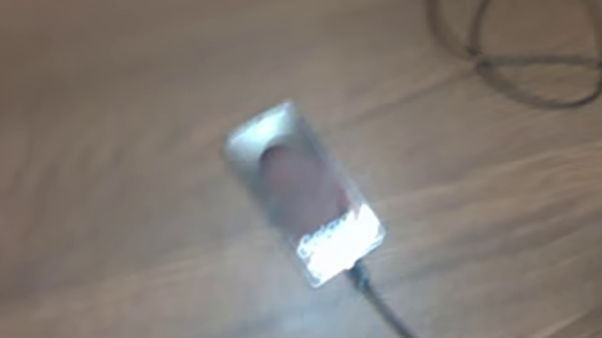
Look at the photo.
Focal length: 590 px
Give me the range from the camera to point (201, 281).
About 52.8 centimetres
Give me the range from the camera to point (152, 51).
About 60.6 centimetres
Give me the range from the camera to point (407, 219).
About 56.0 centimetres
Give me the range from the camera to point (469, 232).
About 56.0 centimetres
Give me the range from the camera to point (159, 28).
About 61.7 centimetres
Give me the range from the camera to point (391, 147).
About 58.7 centimetres
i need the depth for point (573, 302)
About 54.1 centimetres
